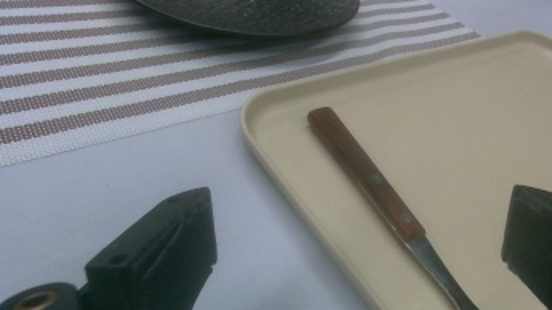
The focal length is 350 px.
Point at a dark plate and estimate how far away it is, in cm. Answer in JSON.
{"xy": [250, 8], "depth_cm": 29.5}
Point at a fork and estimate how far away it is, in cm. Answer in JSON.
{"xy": [400, 222], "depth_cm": 17.4}
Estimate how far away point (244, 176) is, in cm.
18.5
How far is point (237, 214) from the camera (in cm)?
16.9
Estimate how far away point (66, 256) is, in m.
0.139
